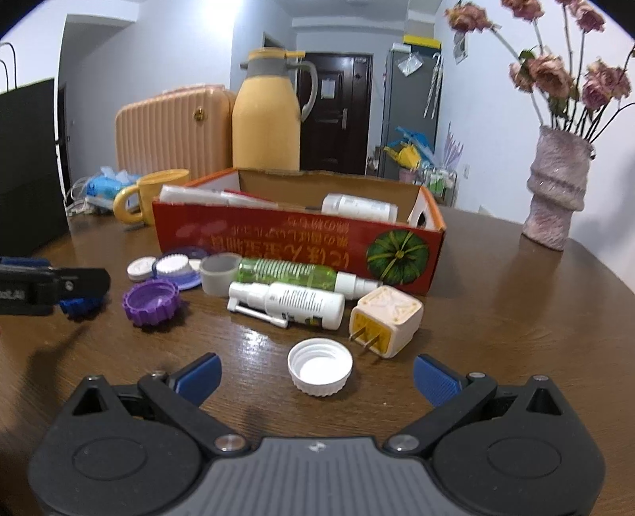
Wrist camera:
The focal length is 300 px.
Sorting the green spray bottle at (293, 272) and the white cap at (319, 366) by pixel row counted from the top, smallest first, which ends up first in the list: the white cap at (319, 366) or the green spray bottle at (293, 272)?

The green spray bottle

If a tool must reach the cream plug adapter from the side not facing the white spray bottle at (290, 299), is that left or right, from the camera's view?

Right

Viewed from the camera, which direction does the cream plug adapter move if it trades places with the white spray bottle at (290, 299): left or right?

Left

